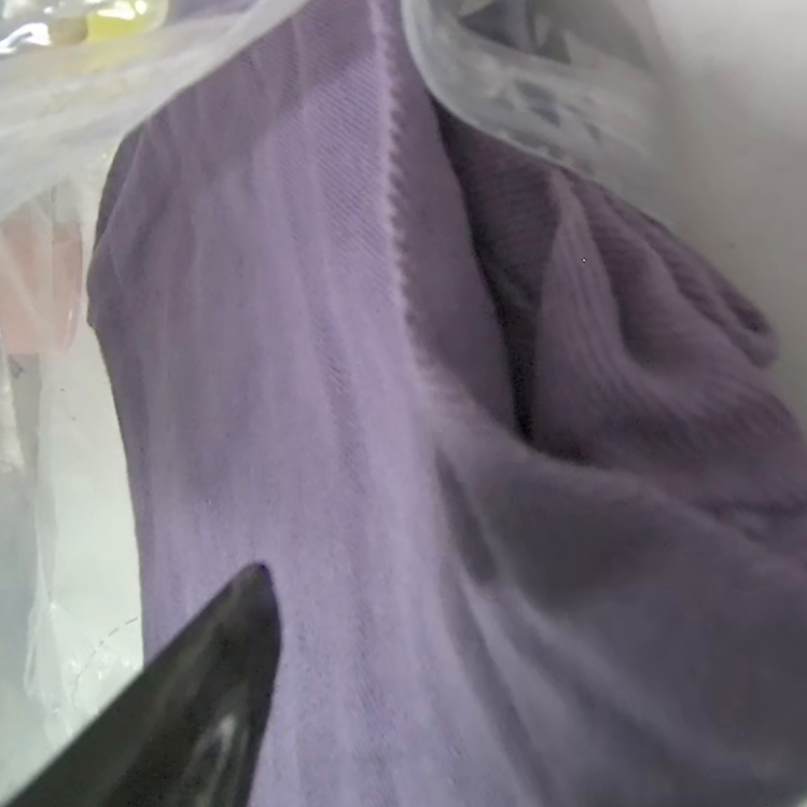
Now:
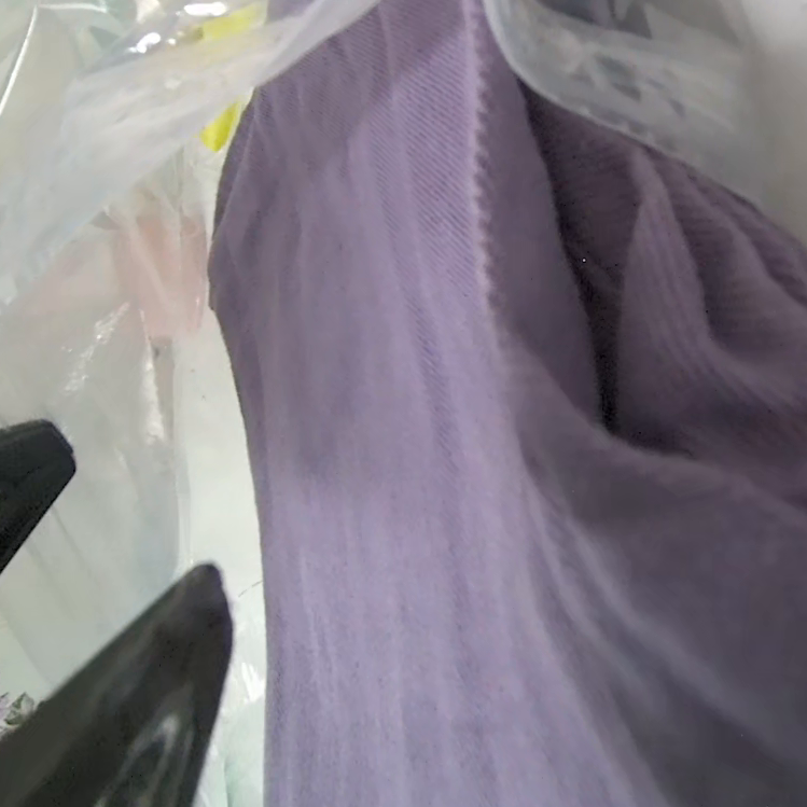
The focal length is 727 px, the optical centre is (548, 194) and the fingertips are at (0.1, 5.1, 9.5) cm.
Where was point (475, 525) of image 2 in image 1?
[382, 547]
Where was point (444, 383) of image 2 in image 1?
[352, 401]
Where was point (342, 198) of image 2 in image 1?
[243, 210]
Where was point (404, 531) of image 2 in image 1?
[304, 557]
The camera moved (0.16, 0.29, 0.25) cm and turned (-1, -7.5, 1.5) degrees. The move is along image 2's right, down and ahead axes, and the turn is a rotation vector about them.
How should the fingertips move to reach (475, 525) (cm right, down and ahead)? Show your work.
Same point in image 1: (382, 547)
Lens distortion: small, but non-square pixels can throw off triangulation
Estimated depth ≈ 10.7 cm
Right of the camera ≈ -1.1 cm
Down from the camera ≈ 4.6 cm
From the fingertips = (right, down, depth) - fingertips = (-1.1, 4.6, 10.7) - (0.1, 5.1, 9.5) = (-1.2, -0.5, 1.2) cm
Is that point where the fingertips would close? maybe
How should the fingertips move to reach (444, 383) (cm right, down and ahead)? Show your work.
Same point in image 1: (352, 401)
Lens distortion: small
Without the rotation = (352, 401) rotated by (1, 7.5, -1.5) degrees = (457, 386)
Shift in x = 457 - 444 = 13 px
Pixels from centre = 457 - 548 = -91 px
Depth = (focal length · move right - pixels from centre · move ahead) / shift = (727 · 0.16 - (-91) · 0.25) / 13 = (116.32 - (-22.75)) / 13 = 139.07 / 13 = 10.7 cm
Right of the camera ≈ -1.5 cm
Down from the camera ≈ 2.6 cm
From the fingertips = (right, down, depth) - fingertips = (-1.5, 2.6, 10.7) - (0.1, 5.1, 9.5) = (-1.6, -2.5, 1.2) cm
Is that point where the fingertips would close? no
